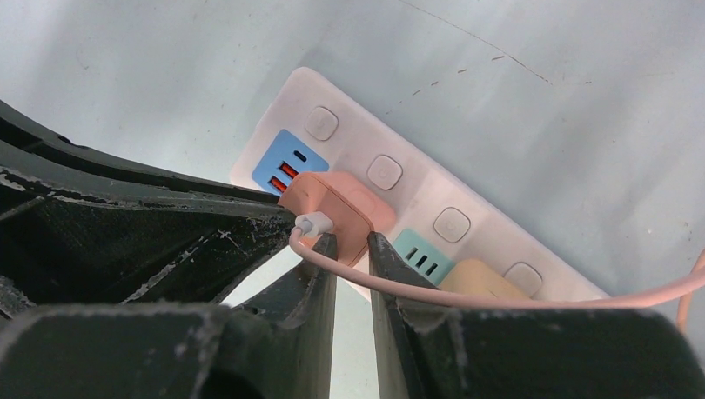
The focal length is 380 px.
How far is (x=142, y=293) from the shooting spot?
120 mm

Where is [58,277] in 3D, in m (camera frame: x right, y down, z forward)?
(-0.084, 0.022, 0.106)

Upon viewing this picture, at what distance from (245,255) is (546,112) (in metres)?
0.167

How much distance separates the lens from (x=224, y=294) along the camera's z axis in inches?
5.46

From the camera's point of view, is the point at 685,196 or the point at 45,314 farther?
the point at 685,196

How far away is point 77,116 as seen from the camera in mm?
276

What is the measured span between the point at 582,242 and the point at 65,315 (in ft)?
0.722

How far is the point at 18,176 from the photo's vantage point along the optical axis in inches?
3.48

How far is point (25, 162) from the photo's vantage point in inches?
3.69

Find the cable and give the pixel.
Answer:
[504, 303]

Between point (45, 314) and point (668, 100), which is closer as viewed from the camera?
point (45, 314)

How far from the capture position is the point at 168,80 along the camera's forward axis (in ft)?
0.830

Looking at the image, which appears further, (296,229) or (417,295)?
(296,229)

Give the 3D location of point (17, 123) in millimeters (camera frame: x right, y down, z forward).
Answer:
(-102, -23, 113)

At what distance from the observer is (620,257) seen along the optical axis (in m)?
0.192

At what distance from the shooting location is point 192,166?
254 millimetres

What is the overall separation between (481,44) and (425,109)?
45mm

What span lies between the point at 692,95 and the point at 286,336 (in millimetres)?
228
